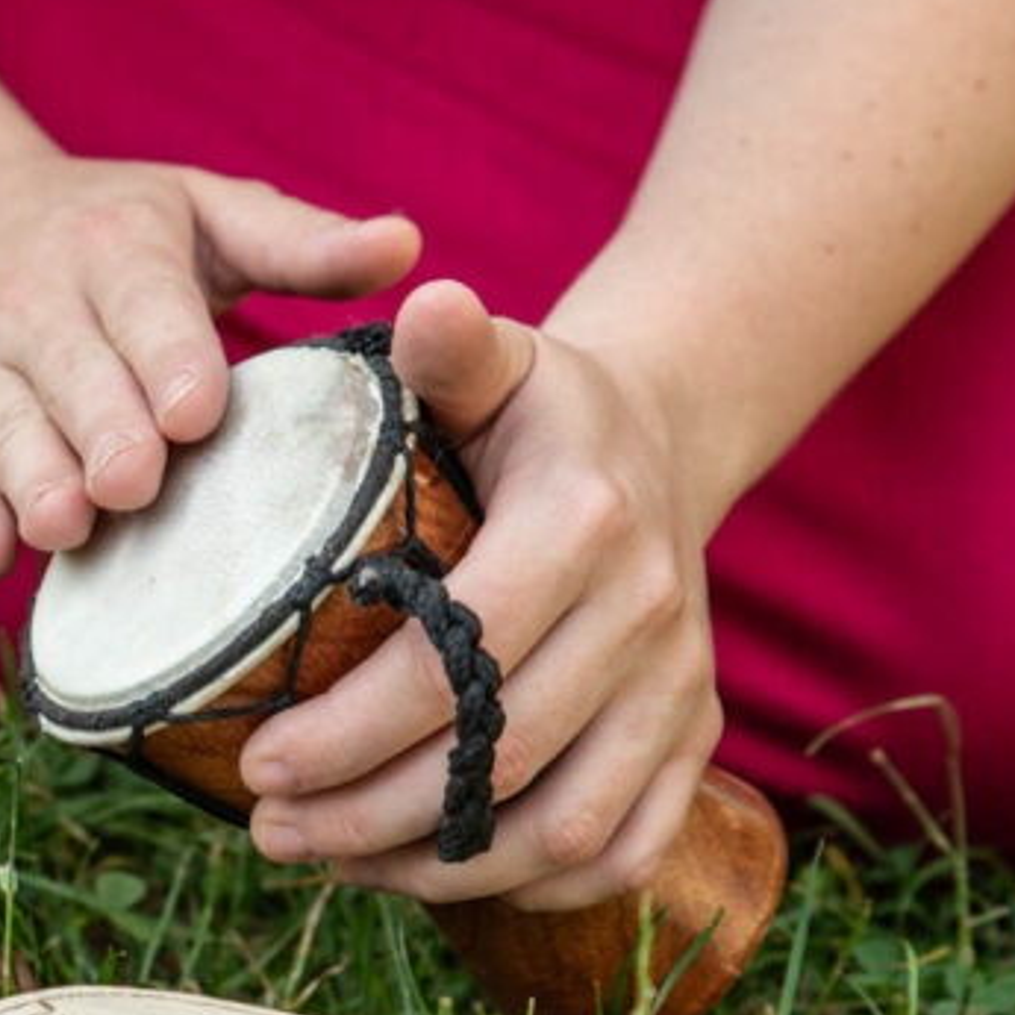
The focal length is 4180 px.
From the viewpoint of this photo, the small hand drum at <307, 613> is 91 centimeters away.
Of the two, the point at <166, 101> and the point at <642, 678>, the farther is the point at <166, 101>.
From the viewpoint of this photo, the point at <133, 439> is 93 centimeters away.
The Euclidean distance from the point at <330, 401> to the small hand drum at <307, 613> measures 5 centimeters.
Measured from the camera, the point at <330, 401> is 93 centimeters away.
